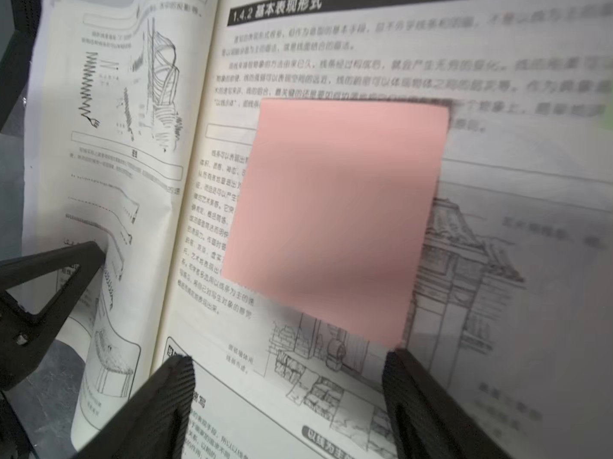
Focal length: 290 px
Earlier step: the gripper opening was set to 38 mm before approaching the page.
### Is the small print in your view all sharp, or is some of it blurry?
Some of it is blurry

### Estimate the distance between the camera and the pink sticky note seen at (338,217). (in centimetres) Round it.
~11 centimetres

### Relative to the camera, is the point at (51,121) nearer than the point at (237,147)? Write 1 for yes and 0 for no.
0

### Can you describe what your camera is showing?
A pink sticky note lies on an open book with Chinese text and line drawings, with dark gripper parts visible at the edges.

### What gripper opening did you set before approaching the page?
38 mm

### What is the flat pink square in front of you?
A sticky note

